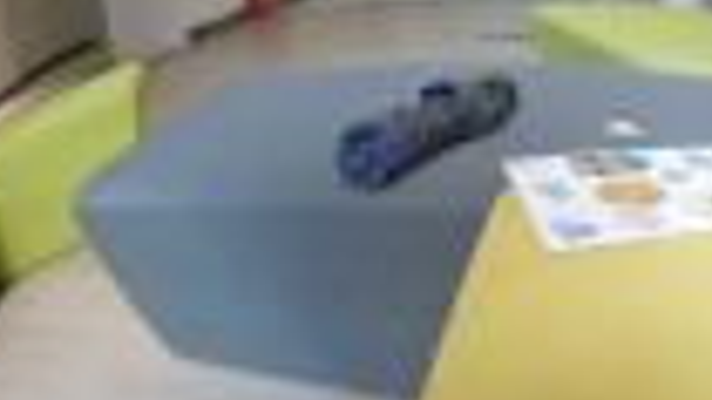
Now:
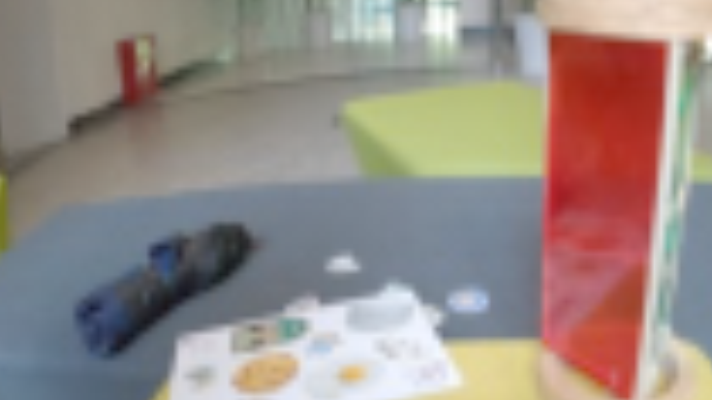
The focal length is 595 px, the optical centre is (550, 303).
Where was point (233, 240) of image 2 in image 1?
[505, 94]
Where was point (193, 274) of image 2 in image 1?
[469, 118]
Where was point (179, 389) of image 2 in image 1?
[536, 201]
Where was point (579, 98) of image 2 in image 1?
out of view
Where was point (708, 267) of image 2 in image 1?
out of view
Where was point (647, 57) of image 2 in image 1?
out of view
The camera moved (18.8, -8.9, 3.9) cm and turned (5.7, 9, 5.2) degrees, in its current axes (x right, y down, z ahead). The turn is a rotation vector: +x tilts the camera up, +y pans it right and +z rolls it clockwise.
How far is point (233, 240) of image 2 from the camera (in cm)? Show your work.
Same point in image 1: (505, 94)
Lens distortion: too large to triangulate
Depth ≈ 60.0 cm
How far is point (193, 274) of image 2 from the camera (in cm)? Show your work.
Same point in image 1: (469, 118)
Lens distortion: too large to triangulate
Depth ≈ 55.4 cm
